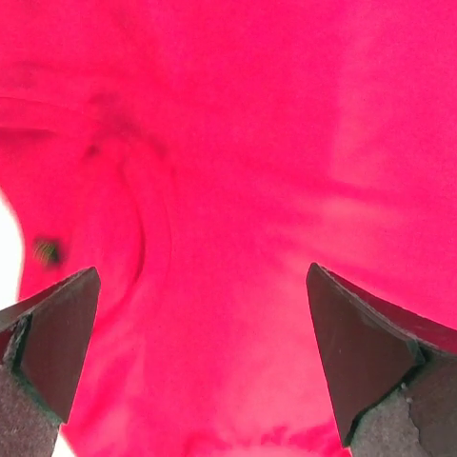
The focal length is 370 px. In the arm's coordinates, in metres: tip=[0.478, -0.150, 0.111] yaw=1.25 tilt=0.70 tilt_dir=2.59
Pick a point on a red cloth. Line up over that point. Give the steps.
Red cloth: pixel (203, 148)
Going straight down, the gripper lands at: (173, 228)
Error right in the picture ≈ 0.020 m
Error up in the picture ≈ 0.052 m
Picture right, in the arm's axes = (cos(yaw), sin(yaw)) = (cos(1.25), sin(1.25)) = (0.315, 0.949)
Picture up, in the arm's axes = (-sin(yaw), cos(yaw)) = (-0.949, 0.315)
Move = error right × picture right + error up × picture up = 0.020 × (0.315, 0.949) + 0.052 × (-0.949, 0.315) = (-0.043, 0.035) m
New position = tip + move = (0.478, -0.150) + (-0.043, 0.035) = (0.435, -0.115) m
Length of the move = √((-0.043)² + 0.035²) = 0.055 m
Lined up to begin with (within 0.02 m)? 0.055 ≥ 0.02, so no
